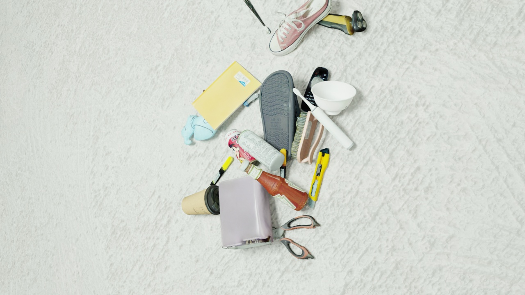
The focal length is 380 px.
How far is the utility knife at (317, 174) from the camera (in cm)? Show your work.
Edges: (326, 148), (311, 208)
Physical size across the line of sight ~ 17.2 cm
Size in pixels = sqrt((326 - 311)**2 + (208 - 148)**2) = 62 px
Depth = focal length * physical size / size in pixels = 380 * 17.2 / 62 = 105.4 cm
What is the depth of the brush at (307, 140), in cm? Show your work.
Edges: (313, 115), (298, 161)
Physical size across the line of sight ~ 13.6 cm
Size in pixels = sqrt((313 - 298)**2 + (161 - 115)**2) = 48 px
Depth = focal length * physical size / size in pixels = 380 * 13.6 / 48 = 107.7 cm
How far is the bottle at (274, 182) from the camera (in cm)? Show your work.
Edges: (240, 164), (305, 204)
Physical size across the line of sight ~ 21.0 cm
Size in pixels = sqrt((305 - 240)**2 + (204 - 164)**2) = 76 px
Depth = focal length * physical size / size in pixels = 380 * 21.0 / 76 = 105.0 cm
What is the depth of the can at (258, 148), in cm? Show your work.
Edges: (239, 133), (280, 166)
Physical size across the line of sight ~ 15.0 cm
Size in pixels = sqrt((280 - 239)**2 + (166 - 133)**2) = 53 px
Depth = focal length * physical size / size in pixels = 380 * 15.0 / 53 = 107.5 cm
